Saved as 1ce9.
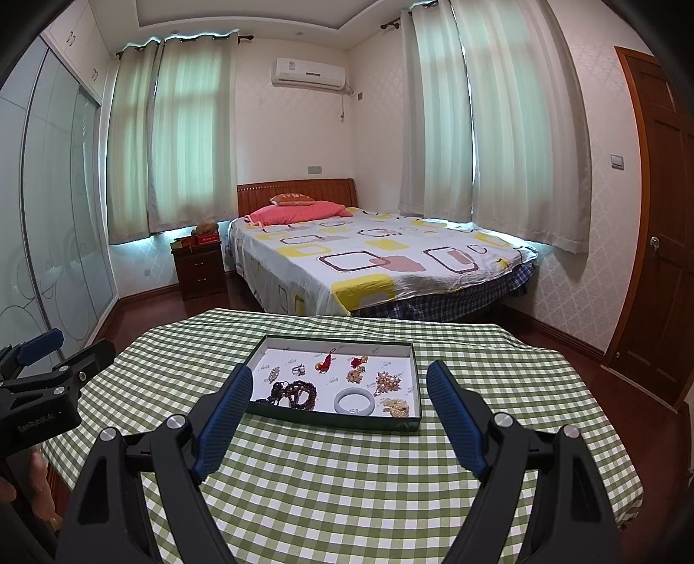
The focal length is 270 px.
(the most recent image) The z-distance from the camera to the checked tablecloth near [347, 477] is 30.0 centimetres.
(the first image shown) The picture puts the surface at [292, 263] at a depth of 99.2 centimetres.
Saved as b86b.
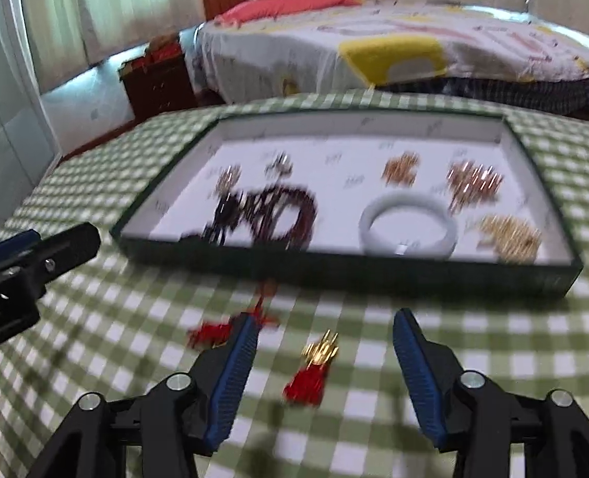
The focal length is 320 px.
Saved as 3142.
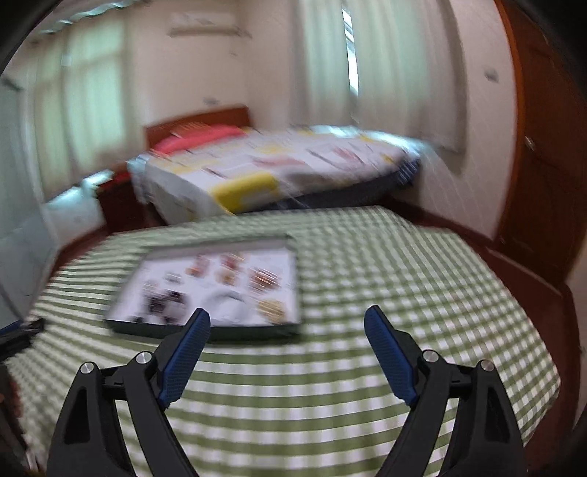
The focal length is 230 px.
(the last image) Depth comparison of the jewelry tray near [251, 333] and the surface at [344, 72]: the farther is the surface at [344, 72].
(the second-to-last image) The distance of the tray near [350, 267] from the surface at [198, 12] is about 242.4 centimetres.
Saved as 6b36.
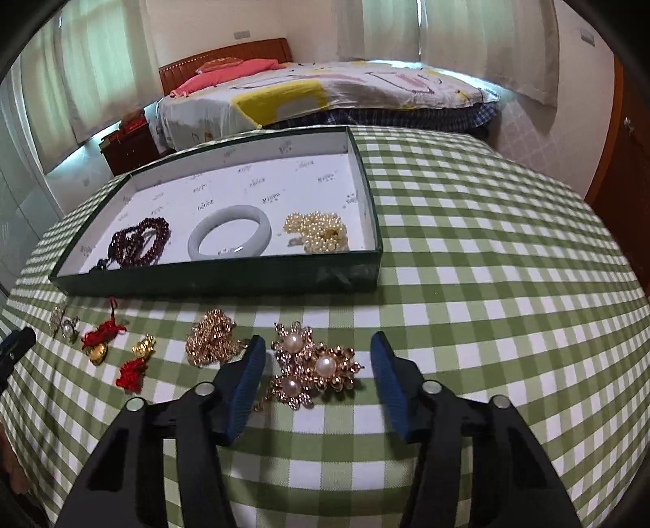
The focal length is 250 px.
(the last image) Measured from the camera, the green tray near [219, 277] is 13.8 centimetres away.
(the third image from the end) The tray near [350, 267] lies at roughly 17.2 centimetres from the camera.
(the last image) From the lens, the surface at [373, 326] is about 13.3 centimetres away.
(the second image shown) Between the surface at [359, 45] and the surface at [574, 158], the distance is 38.2 centimetres.
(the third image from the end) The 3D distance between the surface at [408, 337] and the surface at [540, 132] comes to 34.5 centimetres.
